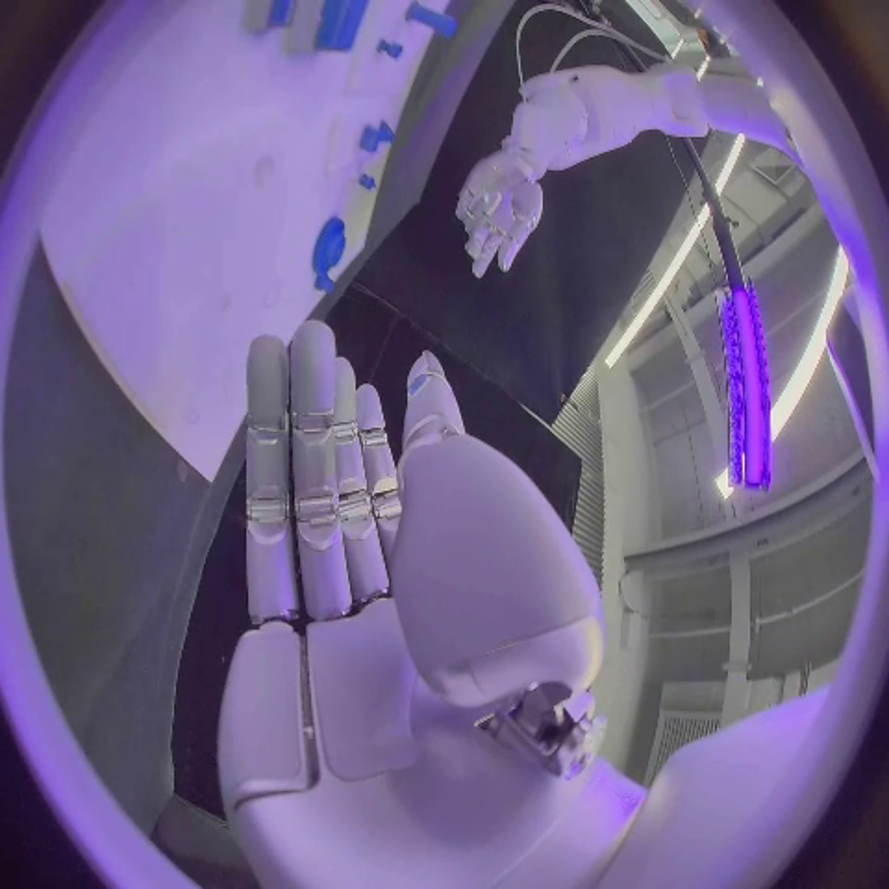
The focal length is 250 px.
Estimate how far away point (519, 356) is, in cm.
113.4
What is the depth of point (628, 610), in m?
1.44
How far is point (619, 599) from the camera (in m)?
1.42
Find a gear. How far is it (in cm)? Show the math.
Pixel: (330, 247)
Opposite edges: (316, 289), (338, 217)
Span in pixels = √((338 - 316)² + (289 - 217)²) = 75 px
Real span ≈ 7.8 cm
Depth = focal length · real span / span in pixels = 250 · 7.8 / 75 = 26.0 cm
